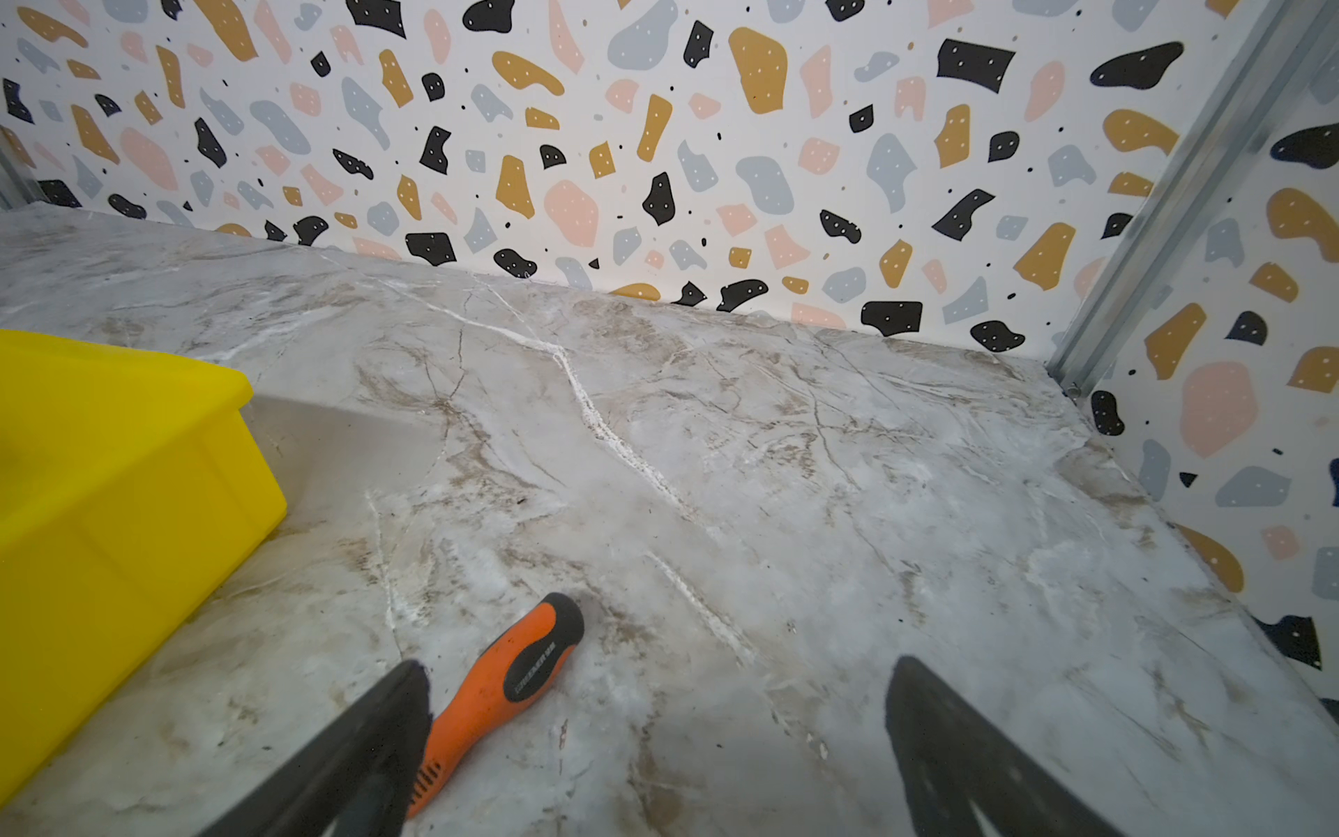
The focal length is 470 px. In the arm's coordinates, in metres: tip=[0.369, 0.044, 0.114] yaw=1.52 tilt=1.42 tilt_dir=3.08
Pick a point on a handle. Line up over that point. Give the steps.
Handle: pixel (508, 688)
Spot straight below the gripper: below the picture
Error right in the picture ~ -0.049 m
Error up in the picture ~ 0.036 m
Picture right, in the arm's axes = (cos(yaw), sin(yaw)) = (cos(1.52), sin(1.52)) = (0.051, 0.999)
Picture up, in the arm's axes = (-sin(yaw), cos(yaw)) = (-0.999, 0.051)
Move = error right * picture right + error up * picture up = -0.049 * (0.051, 0.999) + 0.036 * (-0.999, 0.051) = (-0.038, -0.047) m
Goal = tip + move = (0.369, 0.044) + (-0.038, -0.047) = (0.331, -0.003) m
Length of the move = sqrt((-0.038)**2 + (-0.047)**2) = 0.060 m
Lined up already (within 0.02 m)? 0.060 >= 0.02, so no
